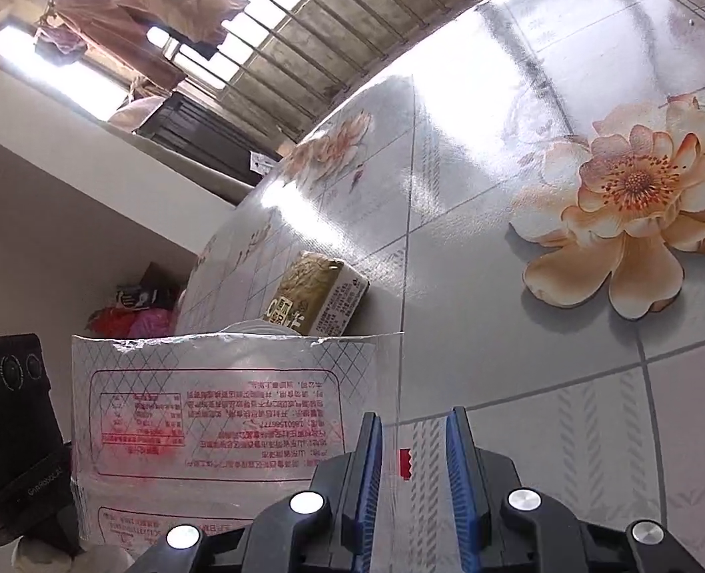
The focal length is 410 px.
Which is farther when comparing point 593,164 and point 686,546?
point 593,164

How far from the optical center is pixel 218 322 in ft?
1.418

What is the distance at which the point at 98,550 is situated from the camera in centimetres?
18.0

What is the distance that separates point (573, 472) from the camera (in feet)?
0.331

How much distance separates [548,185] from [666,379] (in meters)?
0.099

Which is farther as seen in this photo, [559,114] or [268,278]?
[268,278]

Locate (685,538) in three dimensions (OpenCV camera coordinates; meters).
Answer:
(0.085, 0.064, 0.065)

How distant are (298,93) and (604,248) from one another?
2541 millimetres

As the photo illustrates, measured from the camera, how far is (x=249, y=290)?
1.271ft

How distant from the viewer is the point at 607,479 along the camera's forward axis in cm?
9.1

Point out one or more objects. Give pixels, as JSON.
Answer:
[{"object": "bag", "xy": [200, 412]}]

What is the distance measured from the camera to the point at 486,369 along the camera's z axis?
0.145m

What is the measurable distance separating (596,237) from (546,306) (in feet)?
0.107

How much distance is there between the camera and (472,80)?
24.8cm

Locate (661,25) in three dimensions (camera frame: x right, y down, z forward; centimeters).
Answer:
(15.5, -14.8, 13.9)

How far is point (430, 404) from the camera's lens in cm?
15.8

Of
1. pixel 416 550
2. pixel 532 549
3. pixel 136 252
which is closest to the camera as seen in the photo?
pixel 532 549

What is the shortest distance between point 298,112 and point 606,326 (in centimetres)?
263.0
